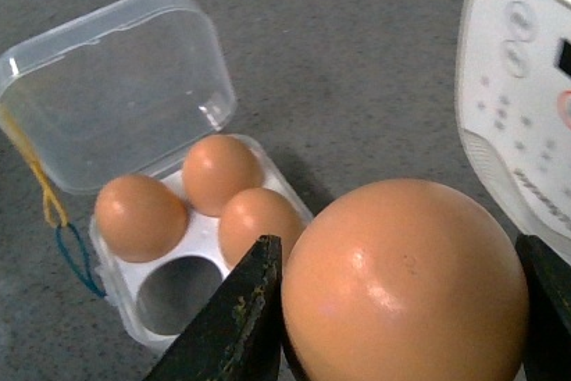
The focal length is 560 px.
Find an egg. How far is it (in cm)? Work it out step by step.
Position in the image: (406, 294)
Opposite edges: (284, 312), (527, 312)
Size in the image = 527 - 284 = 243 px
True size ≈ 3.7 cm
Distance from the camera = focal length × true size / size in the image = 560 × 3.7 / 243 = 8.5 cm
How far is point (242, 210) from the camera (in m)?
0.258
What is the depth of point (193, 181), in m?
0.285
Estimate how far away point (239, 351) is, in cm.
7.2
